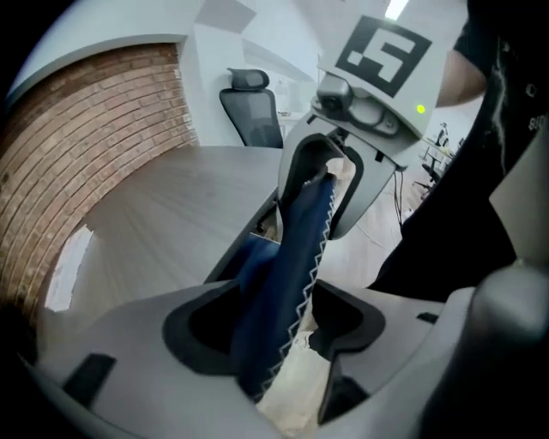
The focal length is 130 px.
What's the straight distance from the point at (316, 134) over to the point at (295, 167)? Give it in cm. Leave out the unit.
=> 3.7
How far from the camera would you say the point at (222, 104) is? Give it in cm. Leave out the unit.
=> 52.9
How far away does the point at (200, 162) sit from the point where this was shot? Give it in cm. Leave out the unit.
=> 37.6
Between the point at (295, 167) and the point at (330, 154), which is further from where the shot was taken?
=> point at (330, 154)
